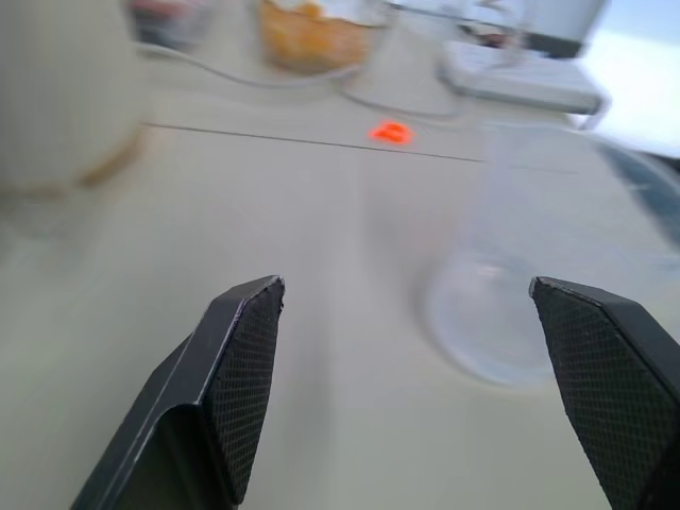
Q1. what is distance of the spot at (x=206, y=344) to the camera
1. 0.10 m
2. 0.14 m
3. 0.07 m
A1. 3

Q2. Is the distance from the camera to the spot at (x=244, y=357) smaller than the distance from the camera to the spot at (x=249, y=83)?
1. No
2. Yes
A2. 2

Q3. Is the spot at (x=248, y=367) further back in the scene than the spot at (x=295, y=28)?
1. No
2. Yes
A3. 1

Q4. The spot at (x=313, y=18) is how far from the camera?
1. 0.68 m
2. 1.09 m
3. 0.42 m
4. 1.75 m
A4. 3

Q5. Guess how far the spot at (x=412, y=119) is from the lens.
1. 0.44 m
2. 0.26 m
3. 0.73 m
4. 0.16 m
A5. 1

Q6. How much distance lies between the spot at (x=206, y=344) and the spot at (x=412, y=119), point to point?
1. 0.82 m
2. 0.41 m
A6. 2

